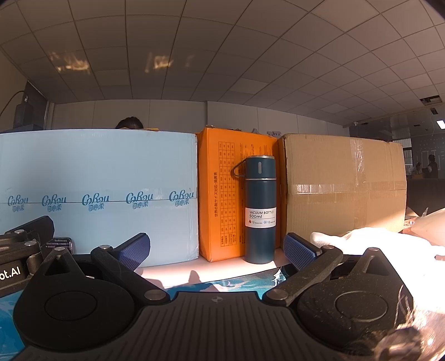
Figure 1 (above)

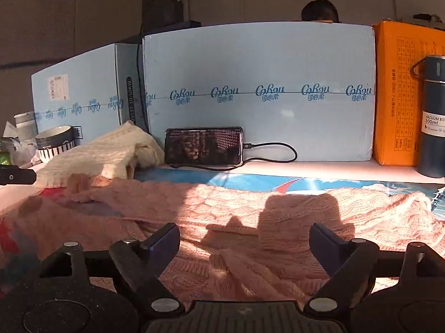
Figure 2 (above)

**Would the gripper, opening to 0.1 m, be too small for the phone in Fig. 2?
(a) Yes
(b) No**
b

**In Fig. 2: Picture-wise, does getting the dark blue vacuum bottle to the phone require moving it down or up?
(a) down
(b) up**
a

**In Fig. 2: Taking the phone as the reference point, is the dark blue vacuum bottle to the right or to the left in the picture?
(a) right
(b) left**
a

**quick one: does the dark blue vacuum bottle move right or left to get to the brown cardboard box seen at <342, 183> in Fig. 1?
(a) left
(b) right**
b

